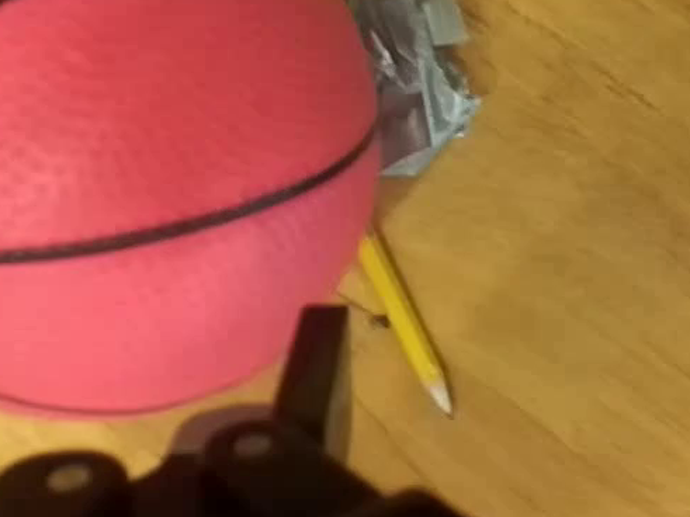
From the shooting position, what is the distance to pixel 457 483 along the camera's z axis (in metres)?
0.323

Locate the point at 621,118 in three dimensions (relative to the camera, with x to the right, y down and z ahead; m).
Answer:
(0.078, -0.039, 0.282)

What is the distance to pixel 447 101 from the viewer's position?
0.259 metres

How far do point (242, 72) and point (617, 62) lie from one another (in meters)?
0.135

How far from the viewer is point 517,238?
295 mm

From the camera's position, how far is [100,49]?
0.172 metres

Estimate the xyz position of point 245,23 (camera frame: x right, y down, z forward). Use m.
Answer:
(-0.017, -0.042, 0.182)

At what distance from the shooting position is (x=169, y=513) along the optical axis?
0.115 metres

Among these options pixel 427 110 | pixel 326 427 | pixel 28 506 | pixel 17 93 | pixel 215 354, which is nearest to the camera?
pixel 28 506

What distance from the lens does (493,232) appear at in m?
0.294

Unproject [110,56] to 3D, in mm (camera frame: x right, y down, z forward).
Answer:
(-38, -33, 172)

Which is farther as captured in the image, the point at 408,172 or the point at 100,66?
the point at 408,172

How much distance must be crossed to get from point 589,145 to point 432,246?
5.3 cm

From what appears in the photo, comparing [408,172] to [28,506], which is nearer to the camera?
[28,506]

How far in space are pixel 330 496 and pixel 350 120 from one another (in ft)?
0.343

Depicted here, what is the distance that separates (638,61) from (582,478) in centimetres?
13.1

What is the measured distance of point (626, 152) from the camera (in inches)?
11.23

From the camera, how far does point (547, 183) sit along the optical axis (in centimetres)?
28.9

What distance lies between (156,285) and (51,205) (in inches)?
0.88

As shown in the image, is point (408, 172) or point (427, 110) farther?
point (408, 172)

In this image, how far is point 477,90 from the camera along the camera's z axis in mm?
280

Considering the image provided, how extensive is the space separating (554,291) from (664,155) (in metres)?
0.051

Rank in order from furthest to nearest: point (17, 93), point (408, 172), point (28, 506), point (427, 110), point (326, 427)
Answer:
point (408, 172), point (427, 110), point (17, 93), point (326, 427), point (28, 506)
